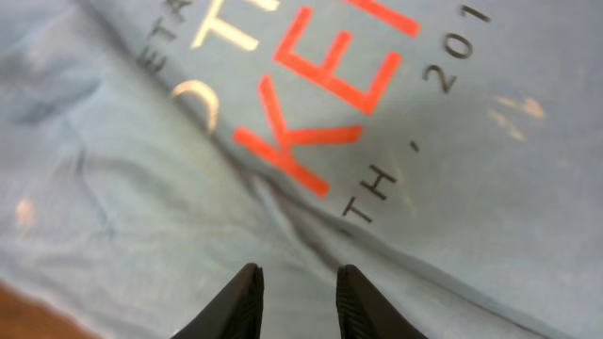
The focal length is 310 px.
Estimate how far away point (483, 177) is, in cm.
13.9
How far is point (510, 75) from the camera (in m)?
0.137
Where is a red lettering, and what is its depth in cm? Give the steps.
Pixel: (318, 74)
Endpoints: (321, 86), (351, 35)
Size in pixels = √((351 − 321)² + (86 − 35)²) = 59 px
True size ≈ 2.9 cm
Distance = focal length × true size ÷ size in pixels = 310 × 2.9 ÷ 59 = 15.2 cm
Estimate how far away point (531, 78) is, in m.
0.136
